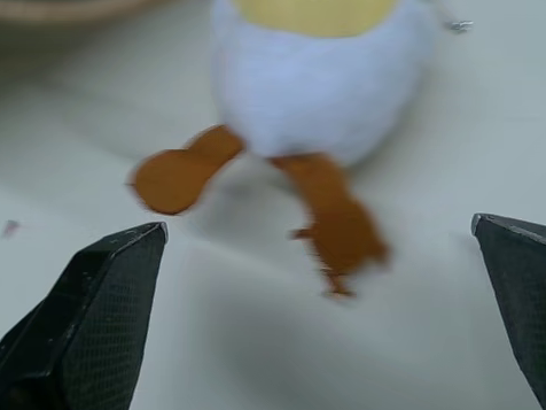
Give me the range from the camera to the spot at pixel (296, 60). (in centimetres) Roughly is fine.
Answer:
It's about 12 centimetres away.
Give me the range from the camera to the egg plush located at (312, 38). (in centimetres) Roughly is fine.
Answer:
It's about 12 centimetres away.
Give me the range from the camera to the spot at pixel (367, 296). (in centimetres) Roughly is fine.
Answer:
It's about 11 centimetres away.
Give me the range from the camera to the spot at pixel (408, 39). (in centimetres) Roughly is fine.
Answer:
It's about 12 centimetres away.
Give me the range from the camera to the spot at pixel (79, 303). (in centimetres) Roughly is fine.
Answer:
It's about 7 centimetres away.
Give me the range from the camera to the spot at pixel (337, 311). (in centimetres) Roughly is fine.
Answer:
It's about 11 centimetres away.
